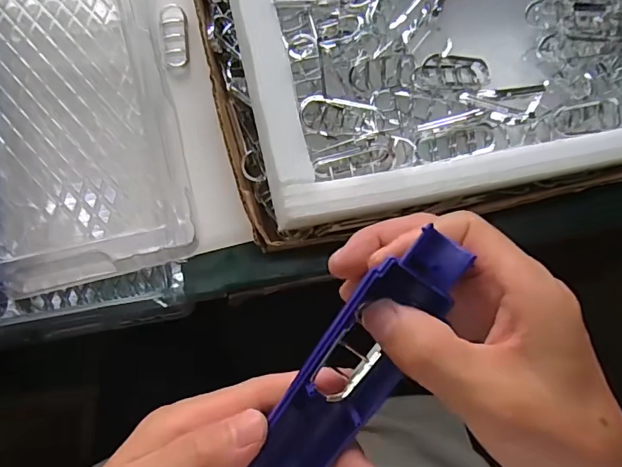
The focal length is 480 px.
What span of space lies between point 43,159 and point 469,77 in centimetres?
27.8

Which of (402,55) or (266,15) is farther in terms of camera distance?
(402,55)

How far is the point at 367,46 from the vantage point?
319 millimetres

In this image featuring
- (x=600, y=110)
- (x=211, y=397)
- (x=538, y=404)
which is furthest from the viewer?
(x=600, y=110)

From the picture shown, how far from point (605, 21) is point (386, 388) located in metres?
0.299

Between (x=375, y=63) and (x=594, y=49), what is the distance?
0.152 metres

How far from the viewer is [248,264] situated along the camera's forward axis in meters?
0.348

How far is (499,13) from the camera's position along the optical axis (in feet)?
1.143

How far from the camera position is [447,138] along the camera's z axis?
1.046 feet

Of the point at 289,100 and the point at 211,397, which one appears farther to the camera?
the point at 289,100

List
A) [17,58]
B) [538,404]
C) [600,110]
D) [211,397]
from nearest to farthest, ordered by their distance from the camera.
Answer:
[538,404]
[211,397]
[17,58]
[600,110]

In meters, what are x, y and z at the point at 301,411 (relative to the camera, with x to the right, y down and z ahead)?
(-0.005, 0.083, 0.221)

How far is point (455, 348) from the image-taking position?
193 millimetres

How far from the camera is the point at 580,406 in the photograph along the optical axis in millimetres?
193

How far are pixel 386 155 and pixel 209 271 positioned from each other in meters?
0.147

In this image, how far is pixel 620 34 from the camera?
347 millimetres

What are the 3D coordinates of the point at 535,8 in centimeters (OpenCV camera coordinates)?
(15.1, -15.3, 34.5)

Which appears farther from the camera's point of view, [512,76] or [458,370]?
[512,76]

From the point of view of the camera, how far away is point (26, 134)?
0.275 metres

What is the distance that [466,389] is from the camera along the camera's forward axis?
0.622 feet

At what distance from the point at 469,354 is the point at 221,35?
0.924ft

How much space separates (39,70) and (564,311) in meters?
0.308

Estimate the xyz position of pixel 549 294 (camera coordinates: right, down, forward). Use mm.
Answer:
(93, 24, 199)
